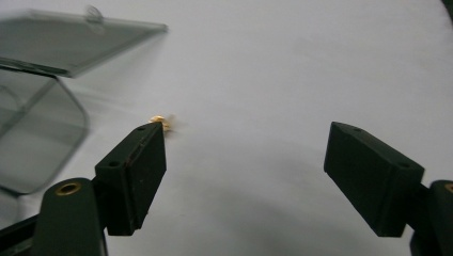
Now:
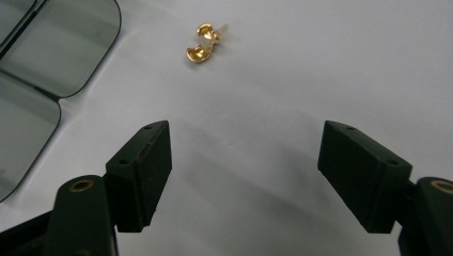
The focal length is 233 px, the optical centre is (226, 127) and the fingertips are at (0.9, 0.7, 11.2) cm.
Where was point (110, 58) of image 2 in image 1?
[77, 155]
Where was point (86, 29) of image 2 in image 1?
[56, 132]
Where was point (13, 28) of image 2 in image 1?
out of view
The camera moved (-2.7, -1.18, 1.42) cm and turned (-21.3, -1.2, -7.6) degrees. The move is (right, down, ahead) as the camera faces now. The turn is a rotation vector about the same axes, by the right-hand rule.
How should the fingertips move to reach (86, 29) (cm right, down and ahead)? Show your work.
Same point in image 1: (56, 132)
Lens distortion: small
Without the rotation = (56, 132) rotated by (21.3, 1.2, 7.6) degrees = (57, 18)
Shift in x = 57 − 86 = -29 px
Pixels from centre = 57 − 226 = -169 px
Depth = (focal length × move right − pixels from centre × move ahead) / shift = (233 × (-2.7) − (-169) × 1.42) / (-29) = (-629.1 − (-239.98)) / (-29) = -389.12 / (-29) = 13.4 cm
Right of the camera = (x − centre x) × depth / focal length = (86 − 226) × 13.4 / 233 = -8.1 cm
Down from the camera = (y − centre y) × depth / focal length = (29 − 127) × 13.4 / 233 = -5.6 cm
From the fingertips = (right, down, depth) − fingertips = (-8.1, -5.6, 13.4) − (0.9, 0.7, 11.2) = (-9.0, -6.3, 2.2) cm
If I closed now, would that point be between the fingertips? no
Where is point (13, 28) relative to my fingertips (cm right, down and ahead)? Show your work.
Same point in image 1: out of view, so can't triangulate
Depth by eye ≈ 13.8 cm
Right of the camera = (x − centre x) × depth / focal length = (13 − 226) × 13.8 / 233 = -12.6 cm
Down from the camera = (y − centre y) × depth / focal length = (28 − 127) × 13.8 / 233 = -5.9 cm
From the fingertips = (right, down, depth) − fingertips = (-12.6, -5.9, 13.8) − (0.9, 0.7, 11.2) = (-13.5, -6.6, 2.6) cm
If I closed now, would that point be between the fingertips? no
